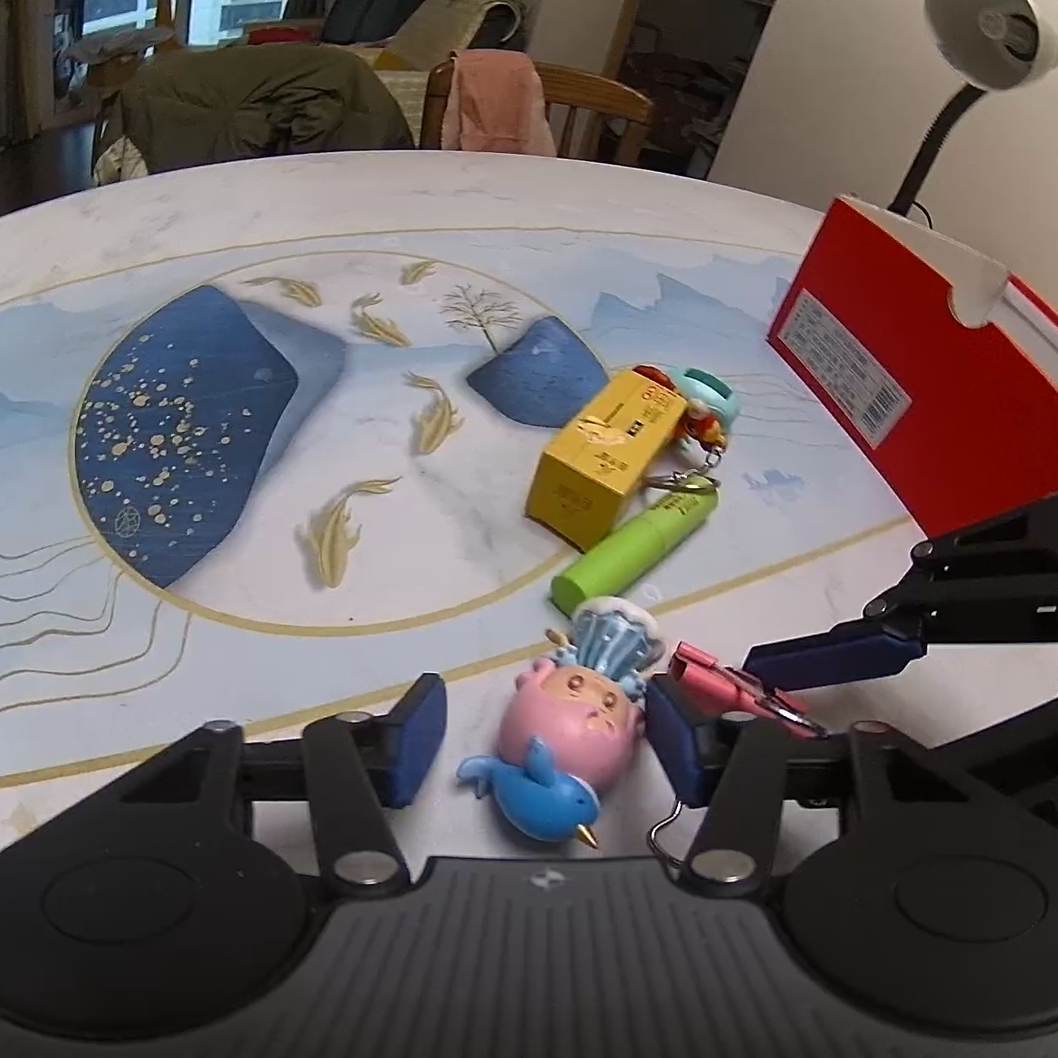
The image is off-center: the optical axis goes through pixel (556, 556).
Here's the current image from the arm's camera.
The camera defines the axes x right, y up, z forward. What's the position of the green tube relative to it in centimeters? 4.3, 0.7, 21.6
